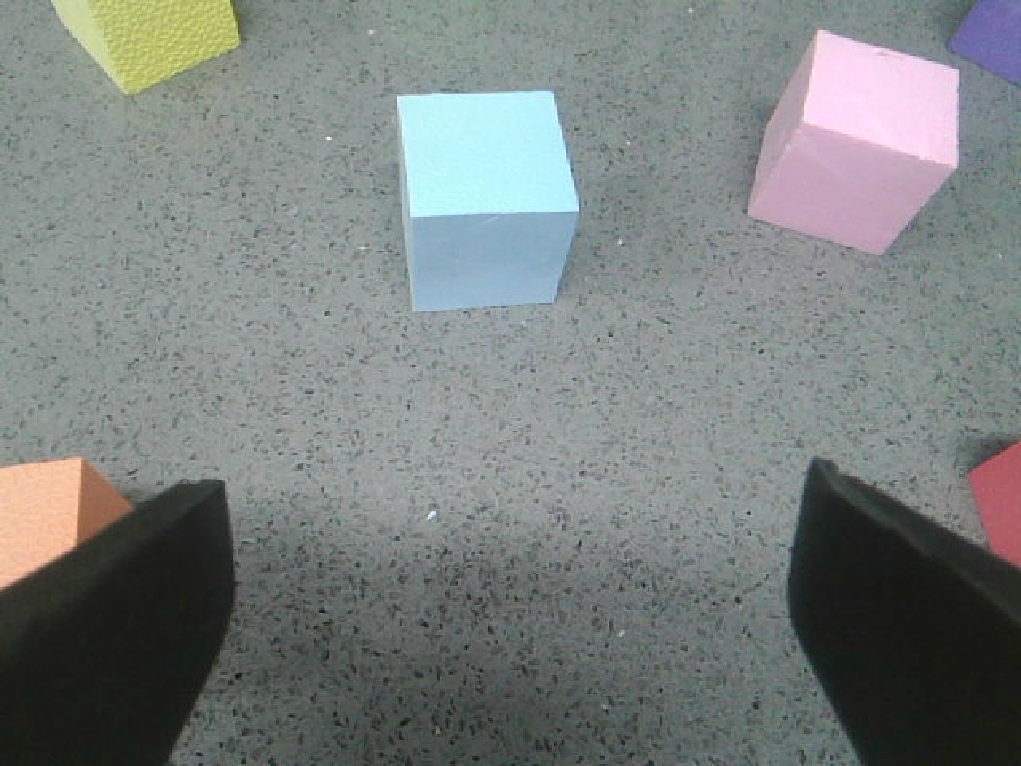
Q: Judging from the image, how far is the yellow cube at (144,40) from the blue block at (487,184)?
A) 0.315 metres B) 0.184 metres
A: B
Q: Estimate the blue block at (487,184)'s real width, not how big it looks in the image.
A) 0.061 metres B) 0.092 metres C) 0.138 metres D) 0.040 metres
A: A
